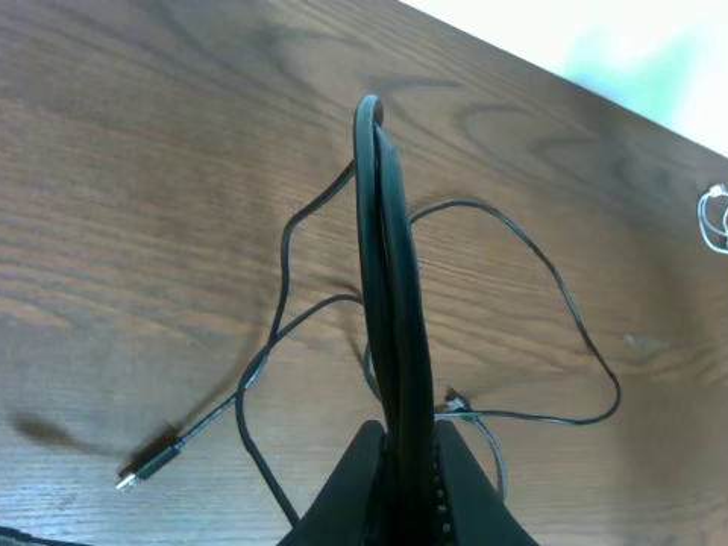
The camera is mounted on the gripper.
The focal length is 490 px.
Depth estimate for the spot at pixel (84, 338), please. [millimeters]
approx. 343mm
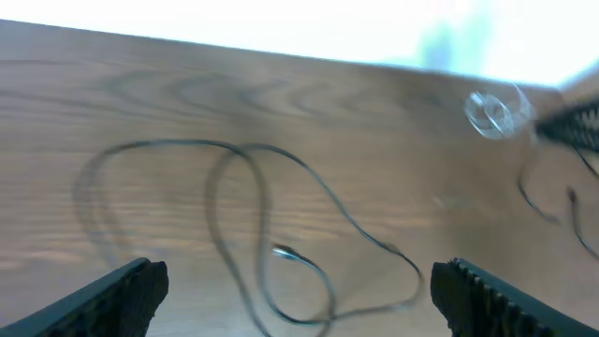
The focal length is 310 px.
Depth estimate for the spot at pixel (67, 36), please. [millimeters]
approx. 458mm
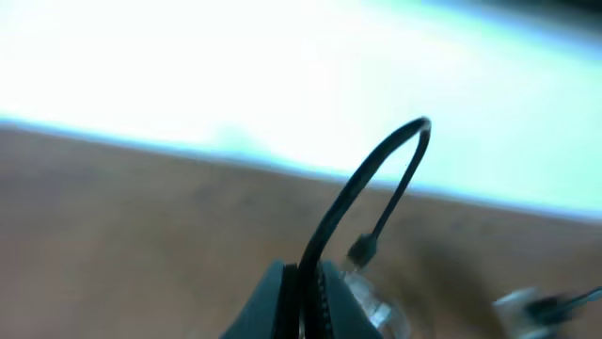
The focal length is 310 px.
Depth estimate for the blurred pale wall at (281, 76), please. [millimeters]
approx. 491mm
